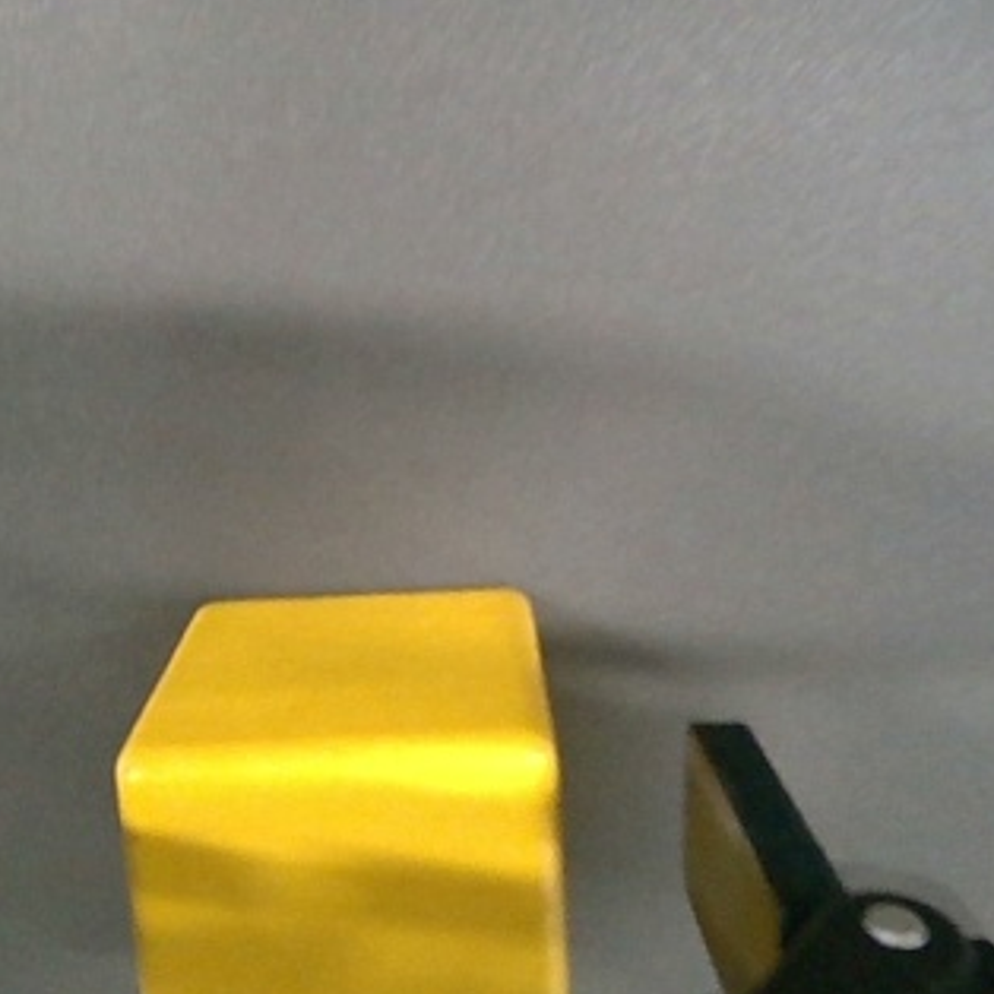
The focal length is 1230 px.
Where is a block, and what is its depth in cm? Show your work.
Pixel: (333, 773)
Edges: (127, 857), (557, 836)
Span in the image = √((557 − 127)² + (857 − 836)²) = 431 px
Real span ≈ 4.7 cm
Depth = focal length × real span / span in the image = 1230 × 4.7 / 431 = 13.4 cm
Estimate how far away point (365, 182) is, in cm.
17.8
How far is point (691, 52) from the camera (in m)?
0.17
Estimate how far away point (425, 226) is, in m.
0.18
